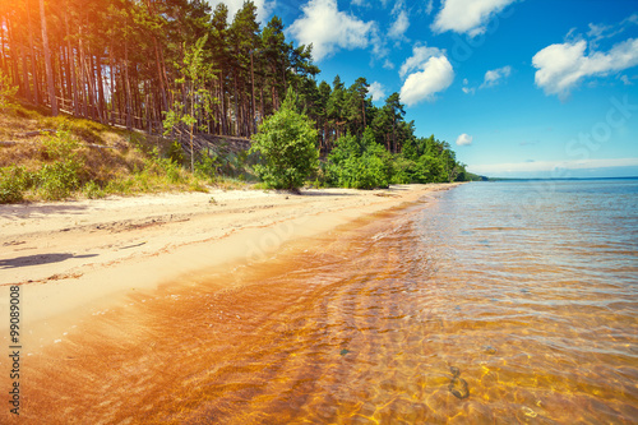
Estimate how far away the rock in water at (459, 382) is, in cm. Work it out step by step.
Edge pixels: (453, 366), (461, 399)
Actual span ≈ 33.3 cm
Apparent span = √((461 - 453)² + (399 - 366)²) = 34 px
Focal length ≈ 260 px
Depth = focal length · actual span / apparent span = 260 · 33.3 / 34 = 254.6 cm
